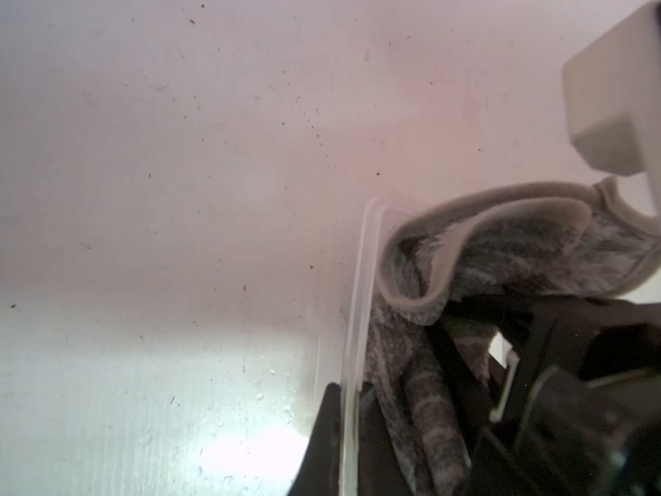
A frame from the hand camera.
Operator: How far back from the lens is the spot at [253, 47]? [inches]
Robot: about 5.8 inches
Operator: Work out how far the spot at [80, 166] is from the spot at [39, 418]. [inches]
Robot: about 4.1 inches
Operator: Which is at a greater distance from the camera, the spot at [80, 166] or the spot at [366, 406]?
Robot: the spot at [80, 166]
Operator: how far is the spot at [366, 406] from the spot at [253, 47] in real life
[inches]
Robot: about 6.5 inches
